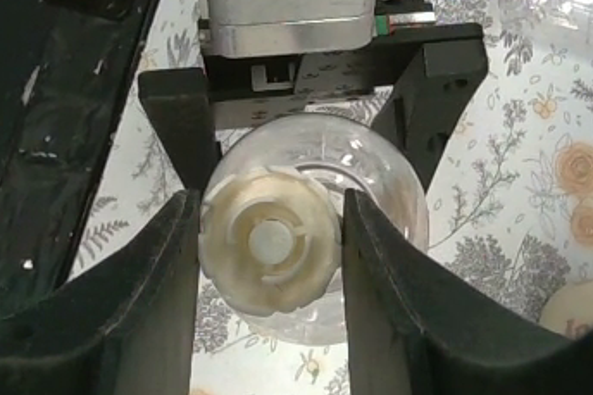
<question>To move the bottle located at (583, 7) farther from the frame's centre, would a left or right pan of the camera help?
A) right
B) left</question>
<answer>B</answer>
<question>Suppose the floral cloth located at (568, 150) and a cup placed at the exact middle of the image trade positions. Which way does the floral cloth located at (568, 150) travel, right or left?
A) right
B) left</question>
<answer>B</answer>
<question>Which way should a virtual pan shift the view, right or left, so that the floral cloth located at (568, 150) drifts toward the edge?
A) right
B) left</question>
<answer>B</answer>
